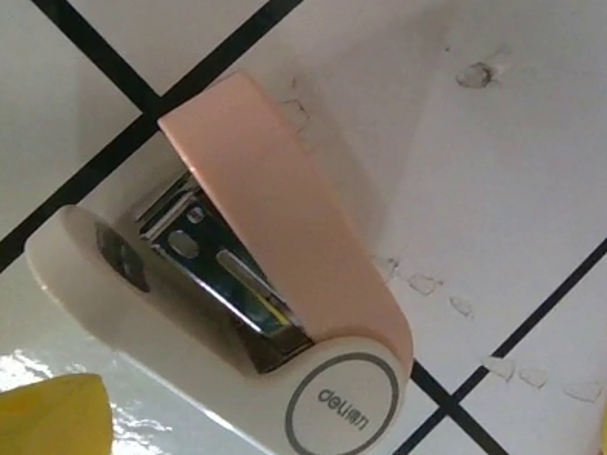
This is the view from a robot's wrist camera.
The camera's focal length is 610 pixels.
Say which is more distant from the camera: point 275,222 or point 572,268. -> point 572,268
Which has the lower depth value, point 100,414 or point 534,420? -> point 100,414
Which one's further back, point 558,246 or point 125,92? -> point 558,246
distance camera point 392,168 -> about 12.3 cm
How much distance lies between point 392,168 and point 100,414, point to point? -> about 6.9 cm
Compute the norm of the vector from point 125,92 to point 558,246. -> about 10.6 cm
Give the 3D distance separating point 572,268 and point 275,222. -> about 9.2 cm
